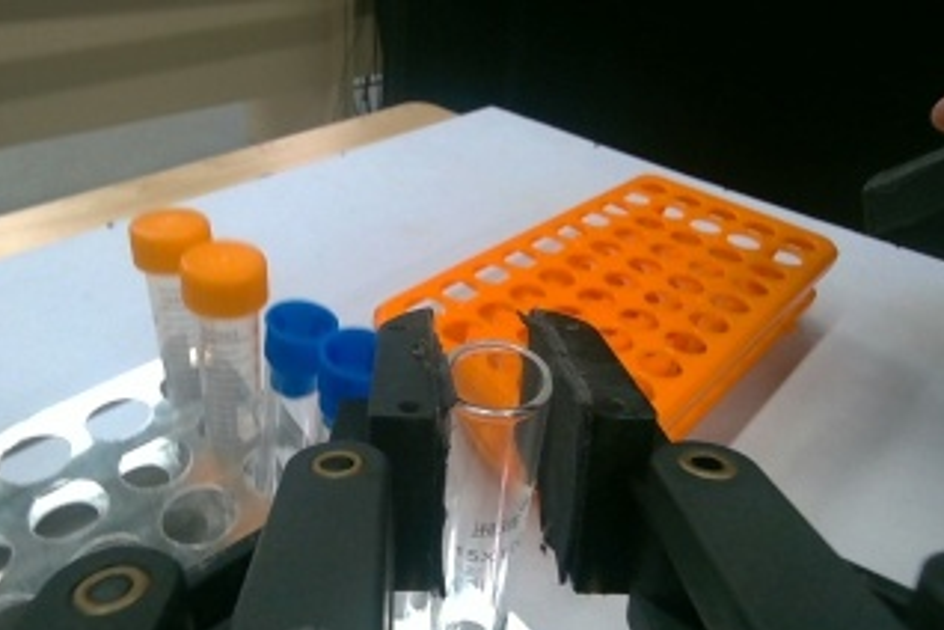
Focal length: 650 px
Moving the orange cap located at (x=224, y=262) the least distance sideways to touch a side border, which border, left or right, would it touch?
1. left 2. right
1

Would the orange cap located at (x=224, y=262) be in the half of this photo touching the neighbouring image if the neighbour went on the right?
1. yes 2. no
2

Does dragging the orange rack located at (x=690, y=274) rightward take it away from the middle of the image?
1. no 2. yes
2

